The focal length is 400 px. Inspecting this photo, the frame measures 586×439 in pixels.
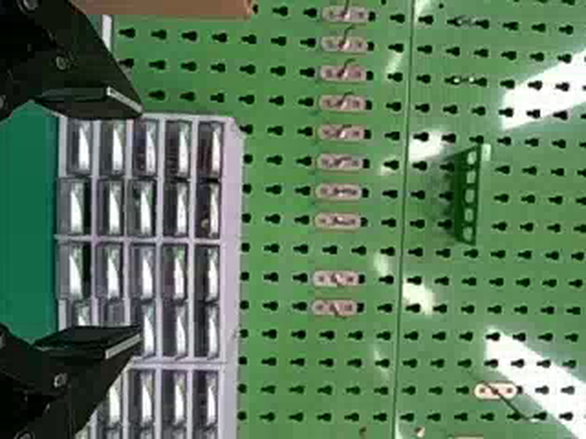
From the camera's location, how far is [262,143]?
0.748 m

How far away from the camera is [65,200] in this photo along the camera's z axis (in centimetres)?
56.5

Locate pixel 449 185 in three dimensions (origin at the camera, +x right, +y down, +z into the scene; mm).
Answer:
(302, -65, 746)

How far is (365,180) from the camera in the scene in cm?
74.7

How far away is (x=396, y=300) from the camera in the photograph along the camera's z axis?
0.755 metres

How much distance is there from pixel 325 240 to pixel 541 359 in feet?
1.639

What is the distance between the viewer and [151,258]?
1.890 feet

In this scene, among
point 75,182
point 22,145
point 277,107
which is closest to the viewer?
point 22,145

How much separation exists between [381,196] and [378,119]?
146 mm

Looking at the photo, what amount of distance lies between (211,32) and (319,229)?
0.419 meters

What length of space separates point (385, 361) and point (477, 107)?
1.744 feet

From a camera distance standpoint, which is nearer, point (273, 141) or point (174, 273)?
point (174, 273)

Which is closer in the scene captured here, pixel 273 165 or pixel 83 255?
pixel 83 255

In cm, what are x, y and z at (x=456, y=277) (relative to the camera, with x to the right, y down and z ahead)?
(32.0, 11.3, 75.2)

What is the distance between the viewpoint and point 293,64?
74.2 cm

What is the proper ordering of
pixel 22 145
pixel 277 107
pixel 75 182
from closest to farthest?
pixel 22 145 → pixel 75 182 → pixel 277 107

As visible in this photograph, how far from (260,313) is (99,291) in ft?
0.963

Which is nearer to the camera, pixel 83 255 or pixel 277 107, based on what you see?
pixel 83 255

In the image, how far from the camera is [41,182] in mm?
555

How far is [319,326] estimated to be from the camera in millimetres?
759

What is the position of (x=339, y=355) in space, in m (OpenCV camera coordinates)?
(0.092, 0.265, 0.761)

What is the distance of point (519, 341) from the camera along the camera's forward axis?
777 mm

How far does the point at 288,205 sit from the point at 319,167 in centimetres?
9.3
